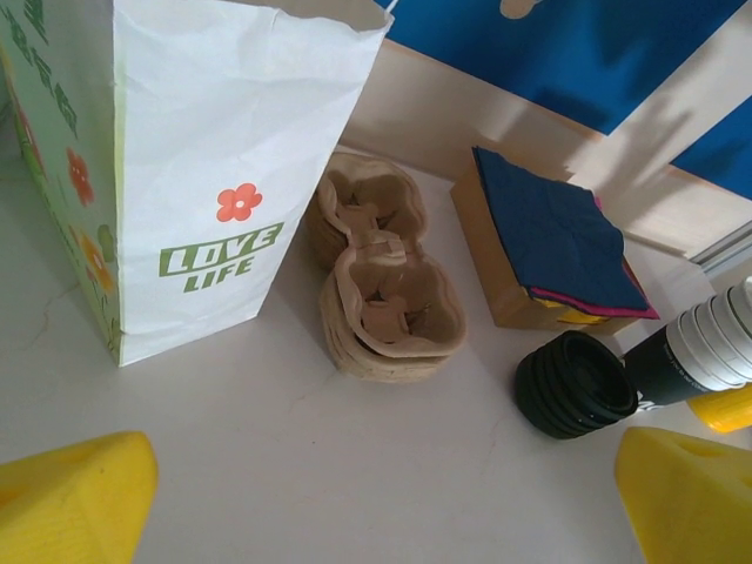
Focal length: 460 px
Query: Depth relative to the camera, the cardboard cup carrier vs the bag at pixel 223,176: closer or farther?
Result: farther
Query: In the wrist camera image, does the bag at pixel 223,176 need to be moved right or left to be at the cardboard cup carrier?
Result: right
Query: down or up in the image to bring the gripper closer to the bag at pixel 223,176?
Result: up
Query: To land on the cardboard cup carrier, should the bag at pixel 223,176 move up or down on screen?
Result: down
